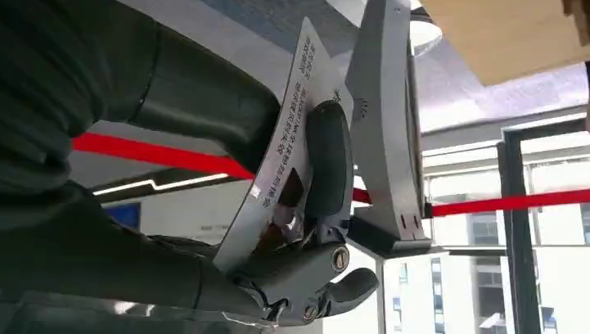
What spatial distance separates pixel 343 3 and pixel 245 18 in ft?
1.505

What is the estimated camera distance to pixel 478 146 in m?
3.016

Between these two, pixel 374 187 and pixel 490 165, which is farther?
pixel 490 165

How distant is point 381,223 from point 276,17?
40.99 inches

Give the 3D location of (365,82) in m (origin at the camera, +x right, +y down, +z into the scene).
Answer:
(0.254, -0.303, 1.267)

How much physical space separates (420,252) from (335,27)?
108.9 cm

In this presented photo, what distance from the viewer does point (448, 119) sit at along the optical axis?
9.354ft

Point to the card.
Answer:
(283, 155)

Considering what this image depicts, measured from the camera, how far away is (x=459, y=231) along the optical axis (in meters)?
3.169

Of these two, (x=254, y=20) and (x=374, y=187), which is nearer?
(x=374, y=187)

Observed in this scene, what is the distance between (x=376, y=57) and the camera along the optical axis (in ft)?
4.095

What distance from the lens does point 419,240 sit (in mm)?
1198

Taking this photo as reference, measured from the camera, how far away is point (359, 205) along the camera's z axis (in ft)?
4.018

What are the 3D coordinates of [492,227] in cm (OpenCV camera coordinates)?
(175.3, 53.4, 301.4)

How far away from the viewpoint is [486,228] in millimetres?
3037

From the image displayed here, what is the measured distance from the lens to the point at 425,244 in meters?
1.218

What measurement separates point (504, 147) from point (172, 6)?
279.8 centimetres

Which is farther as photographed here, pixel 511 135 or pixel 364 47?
pixel 511 135
